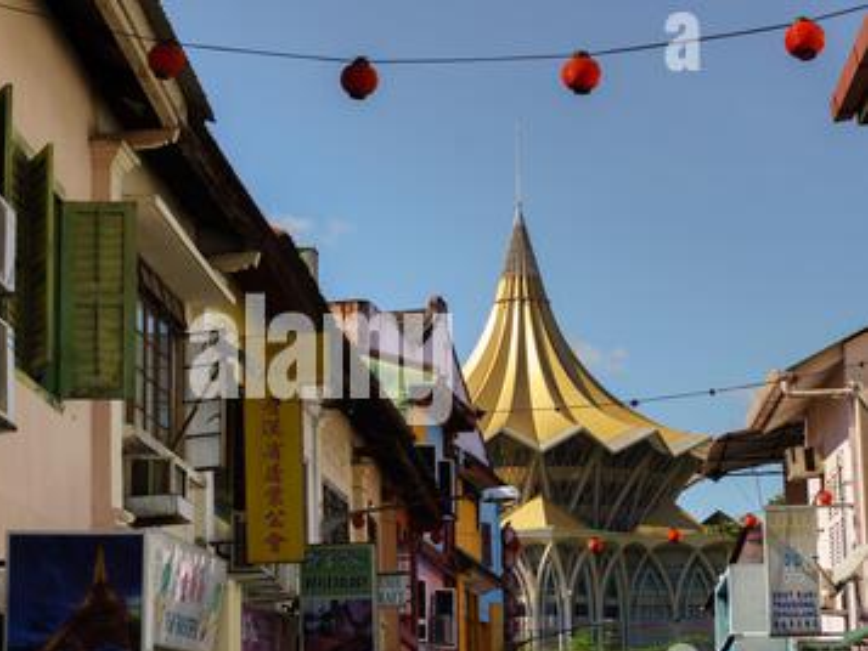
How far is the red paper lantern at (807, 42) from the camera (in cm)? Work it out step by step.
Edge pixels: (805, 17), (805, 61)
Physical span ≈ 29.0 cm
Apparent span = 61 - 17 = 44 px
Focal length ≈ 1950 px
Depth = focal length * physical span / apparent span = 1950 * 29.0 / 44 = 1285.2 cm
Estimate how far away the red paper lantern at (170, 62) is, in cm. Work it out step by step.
Edge pixels: (147, 60), (187, 60)
Physical span ≈ 26.8 cm
Apparent span = 187 - 147 = 40 px
Depth = focal length * physical span / apparent span = 1950 * 26.8 / 40 = 1306.5 cm
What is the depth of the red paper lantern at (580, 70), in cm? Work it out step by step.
Edge pixels: (581, 51), (581, 95)
Physical span ≈ 29.3 cm
Apparent span = 95 - 51 = 44 px
Depth = focal length * physical span / apparent span = 1950 * 29.3 / 44 = 1298.5 cm
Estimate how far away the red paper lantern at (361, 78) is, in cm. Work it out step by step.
Edge pixels: (359, 56), (359, 100)
Physical span ≈ 29.1 cm
Apparent span = 100 - 56 = 44 px
Depth = focal length * physical span / apparent span = 1950 * 29.1 / 44 = 1289.7 cm
